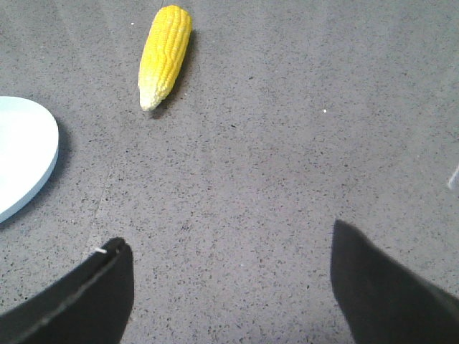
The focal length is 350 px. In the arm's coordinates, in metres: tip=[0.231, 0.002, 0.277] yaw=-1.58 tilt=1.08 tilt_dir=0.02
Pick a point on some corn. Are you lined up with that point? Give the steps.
Corn: pixel (166, 43)
Where the gripper would land, going straight down: below the image
Offset right in the image ≈ -0.083 m
Offset up in the image ≈ 0.339 m
Image right, in the arm's axes = (cos(yaw), sin(yaw)) = (cos(-1.58), sin(-1.58)) = (-0.009, -1.000)
Image up, in the arm's axes = (-sin(yaw), cos(yaw)) = (1.000, -0.009)
Move = offset right × image right + offset up × image up = -0.083 × (-0.009, -1.000) + 0.339 × (1.000, -0.009) = (0.340, 0.080) m
Goal = tip + move = (0.231, 0.002) + (0.340, 0.080) = (0.571, 0.082) m
Distance to move = √(0.340² + 0.080²) = 0.349 m
Lined up (within 0.02 m)? 0.349 ≥ 0.02, so no
